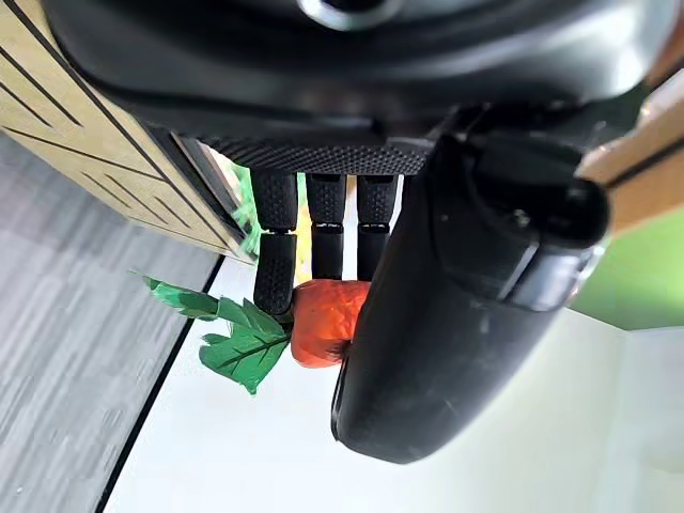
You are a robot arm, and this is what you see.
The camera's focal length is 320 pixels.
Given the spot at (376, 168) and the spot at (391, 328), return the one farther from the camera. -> The spot at (376, 168).
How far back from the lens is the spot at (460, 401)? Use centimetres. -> 6.8 cm.
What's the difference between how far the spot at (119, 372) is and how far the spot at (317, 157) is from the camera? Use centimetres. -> 134.2 cm.
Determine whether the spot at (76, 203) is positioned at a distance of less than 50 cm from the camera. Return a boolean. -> False
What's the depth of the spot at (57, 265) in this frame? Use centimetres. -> 95.1 cm.
